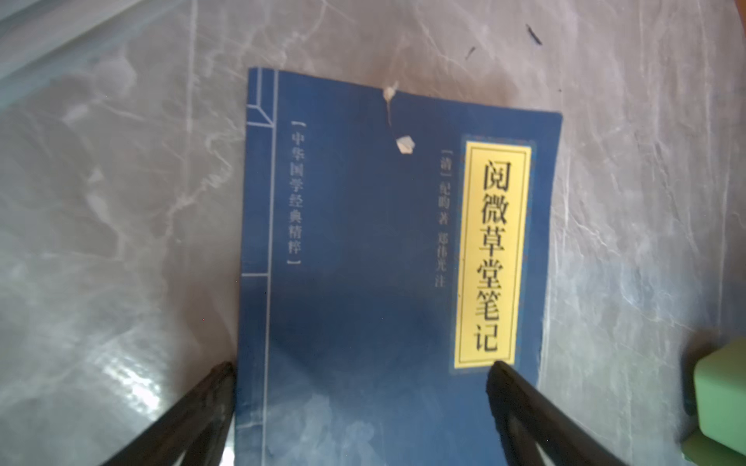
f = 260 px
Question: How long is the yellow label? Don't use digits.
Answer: Nine centimetres

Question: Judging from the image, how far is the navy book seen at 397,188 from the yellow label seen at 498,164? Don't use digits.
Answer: Five centimetres

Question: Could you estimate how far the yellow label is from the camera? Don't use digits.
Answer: Eleven centimetres

